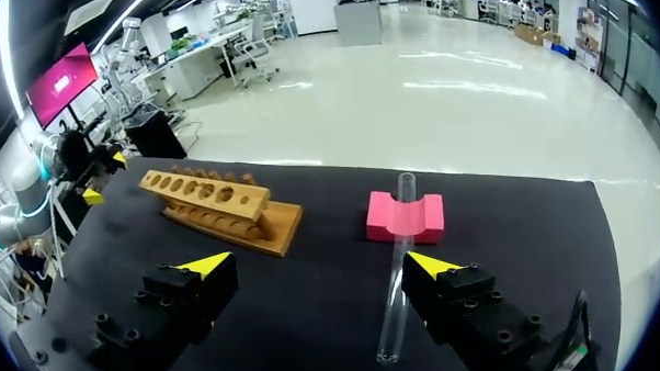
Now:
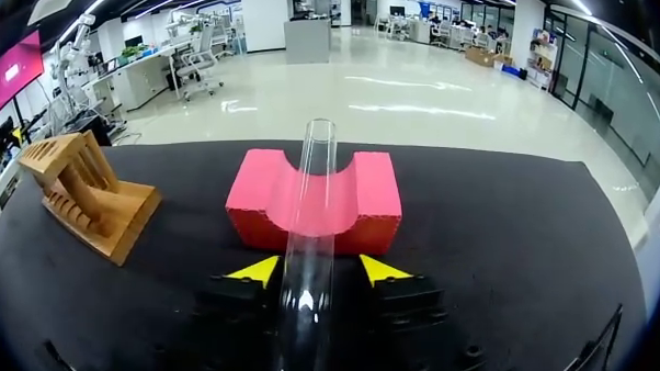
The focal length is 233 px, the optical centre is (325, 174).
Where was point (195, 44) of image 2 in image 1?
[246, 32]
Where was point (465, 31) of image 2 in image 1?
[512, 7]
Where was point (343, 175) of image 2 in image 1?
[418, 204]
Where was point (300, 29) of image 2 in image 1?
[350, 12]
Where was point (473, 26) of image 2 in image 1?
[519, 1]
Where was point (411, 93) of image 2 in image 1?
[464, 75]
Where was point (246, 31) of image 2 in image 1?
[294, 14]
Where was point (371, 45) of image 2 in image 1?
[420, 23]
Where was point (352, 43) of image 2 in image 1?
[402, 21]
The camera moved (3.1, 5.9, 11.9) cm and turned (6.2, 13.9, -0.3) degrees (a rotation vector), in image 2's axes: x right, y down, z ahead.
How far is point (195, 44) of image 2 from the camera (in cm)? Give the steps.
Match in image 1: (246, 32)
Lens distortion: too large to triangulate
Estimated depth ≈ 261.3 cm
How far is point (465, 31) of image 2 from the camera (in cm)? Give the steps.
Match in image 1: (512, 7)
Lens distortion: too large to triangulate
Estimated depth ≈ 446.1 cm
